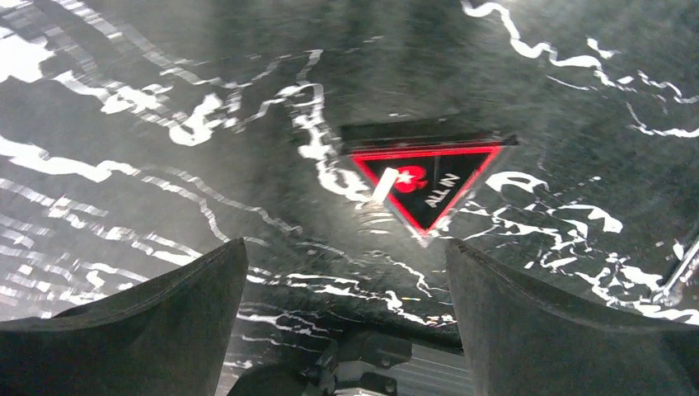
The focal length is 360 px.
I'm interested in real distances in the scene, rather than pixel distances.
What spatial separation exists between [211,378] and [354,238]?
10.2cm

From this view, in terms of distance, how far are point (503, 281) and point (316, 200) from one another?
102 mm

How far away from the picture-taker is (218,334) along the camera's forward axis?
0.115 metres

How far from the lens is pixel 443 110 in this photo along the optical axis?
0.138 m

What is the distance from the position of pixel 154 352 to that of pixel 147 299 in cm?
1.3

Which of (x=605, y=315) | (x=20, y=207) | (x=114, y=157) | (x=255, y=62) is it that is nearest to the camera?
(x=605, y=315)

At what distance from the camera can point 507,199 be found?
16.7 cm

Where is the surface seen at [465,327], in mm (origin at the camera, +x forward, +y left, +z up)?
(125, -41, -44)

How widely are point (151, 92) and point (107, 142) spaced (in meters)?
0.040

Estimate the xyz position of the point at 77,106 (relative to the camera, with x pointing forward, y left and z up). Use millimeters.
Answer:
(151, 117, 41)

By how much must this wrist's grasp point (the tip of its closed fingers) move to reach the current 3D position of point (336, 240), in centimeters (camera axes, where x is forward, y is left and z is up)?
(4.8, 0.5, -0.2)

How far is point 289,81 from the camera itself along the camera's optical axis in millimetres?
135

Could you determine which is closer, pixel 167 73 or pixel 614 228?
pixel 167 73

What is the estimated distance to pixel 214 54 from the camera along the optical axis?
130 millimetres

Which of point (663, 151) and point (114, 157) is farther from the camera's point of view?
point (114, 157)

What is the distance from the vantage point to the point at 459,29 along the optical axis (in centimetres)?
11.8

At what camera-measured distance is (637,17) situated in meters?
0.111

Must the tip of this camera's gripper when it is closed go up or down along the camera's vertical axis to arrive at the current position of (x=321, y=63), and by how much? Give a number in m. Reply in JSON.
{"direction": "up", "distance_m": 0.069}

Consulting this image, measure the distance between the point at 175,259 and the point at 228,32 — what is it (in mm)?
152

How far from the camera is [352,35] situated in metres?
0.122

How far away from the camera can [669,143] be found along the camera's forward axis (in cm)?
14.0

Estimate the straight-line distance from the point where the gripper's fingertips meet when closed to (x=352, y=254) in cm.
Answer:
5.6

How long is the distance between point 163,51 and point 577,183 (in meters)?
0.178

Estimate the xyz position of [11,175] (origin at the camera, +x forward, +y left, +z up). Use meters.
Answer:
(0.183, 0.175, 0.014)

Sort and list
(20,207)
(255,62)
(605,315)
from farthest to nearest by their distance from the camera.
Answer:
(20,207) → (255,62) → (605,315)

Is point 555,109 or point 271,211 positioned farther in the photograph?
point 271,211

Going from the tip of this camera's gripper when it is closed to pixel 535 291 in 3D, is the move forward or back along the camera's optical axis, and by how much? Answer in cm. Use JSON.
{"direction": "back", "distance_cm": 6.0}
